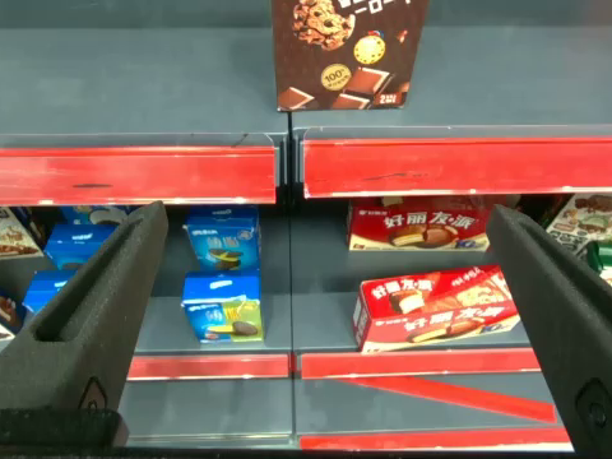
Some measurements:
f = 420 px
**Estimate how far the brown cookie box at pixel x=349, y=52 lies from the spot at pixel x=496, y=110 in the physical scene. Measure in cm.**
11.7

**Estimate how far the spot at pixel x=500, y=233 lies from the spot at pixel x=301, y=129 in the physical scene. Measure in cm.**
19.8

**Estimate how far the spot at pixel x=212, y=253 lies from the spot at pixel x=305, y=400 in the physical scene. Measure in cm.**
43.8

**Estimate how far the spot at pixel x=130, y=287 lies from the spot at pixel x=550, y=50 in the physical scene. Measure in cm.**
39.1

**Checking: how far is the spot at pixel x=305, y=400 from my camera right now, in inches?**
34.5

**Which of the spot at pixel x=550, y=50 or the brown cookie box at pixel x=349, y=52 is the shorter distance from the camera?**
brown cookie box at pixel x=349, y=52

